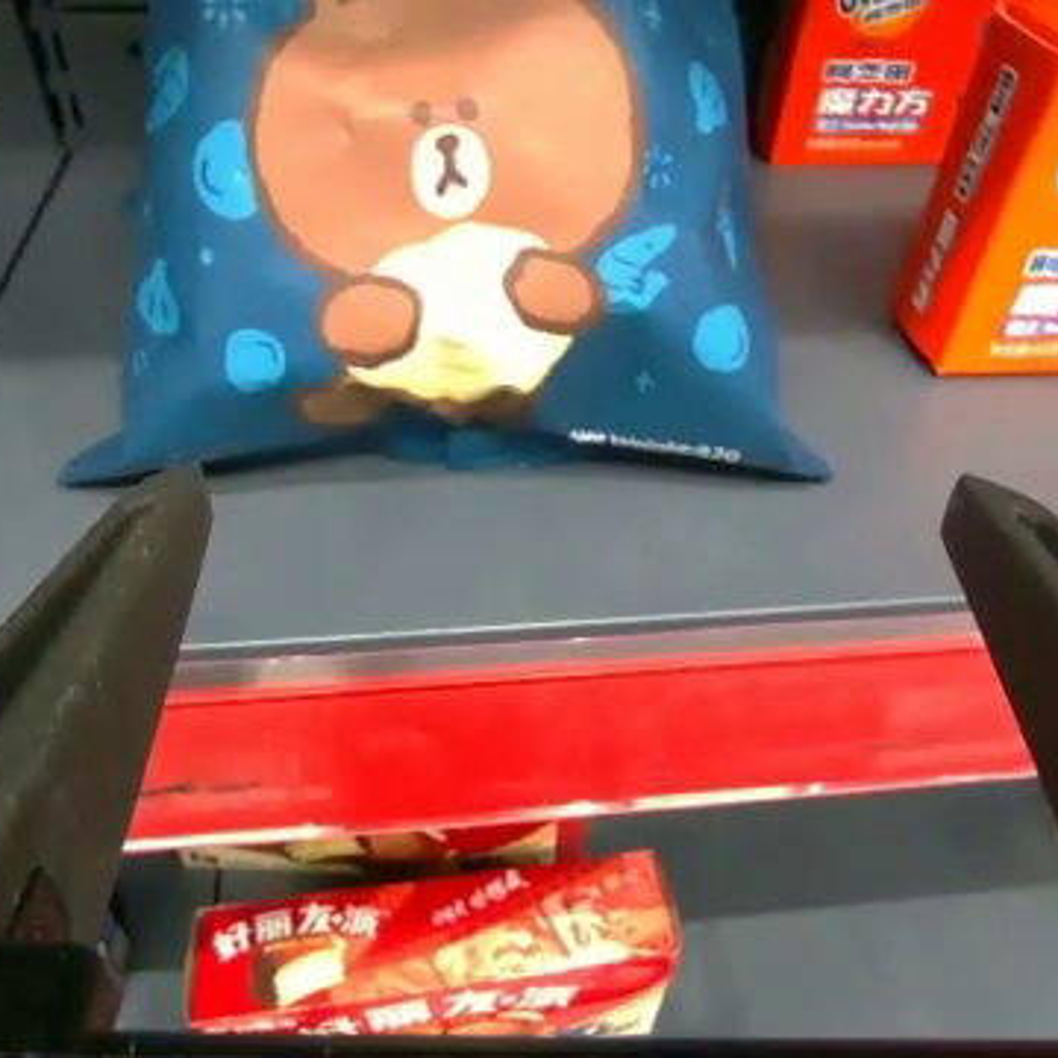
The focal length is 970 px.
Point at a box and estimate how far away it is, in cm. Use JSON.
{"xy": [515, 950], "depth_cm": 49.9}
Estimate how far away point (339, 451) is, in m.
0.263
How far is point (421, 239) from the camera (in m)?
0.215
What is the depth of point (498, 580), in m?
0.233
